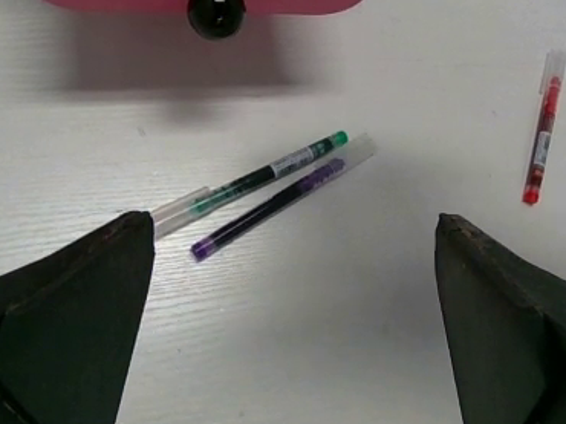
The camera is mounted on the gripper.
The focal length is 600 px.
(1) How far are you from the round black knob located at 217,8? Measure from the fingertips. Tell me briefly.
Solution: About 183 millimeters.
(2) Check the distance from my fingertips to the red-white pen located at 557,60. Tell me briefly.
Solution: About 413 millimeters.
